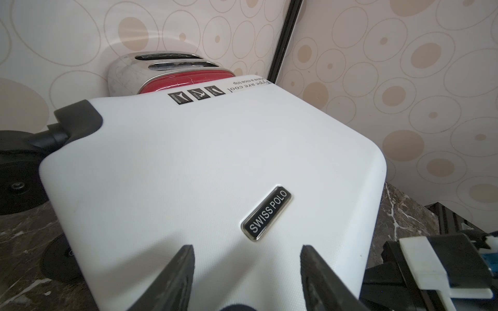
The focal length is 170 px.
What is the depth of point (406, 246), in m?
0.16
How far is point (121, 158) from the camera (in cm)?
14.2
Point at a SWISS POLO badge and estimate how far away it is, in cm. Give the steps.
Location: (266, 212)
Edges: (259, 205), (273, 219)
Apparent span = √((273 - 259)² + (219 - 205)²) = 20 px
Real span ≈ 1.5 cm
Distance from the camera = focal length · real span / apparent span = 170 · 1.5 / 20 = 12.8 cm
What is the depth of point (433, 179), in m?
0.56
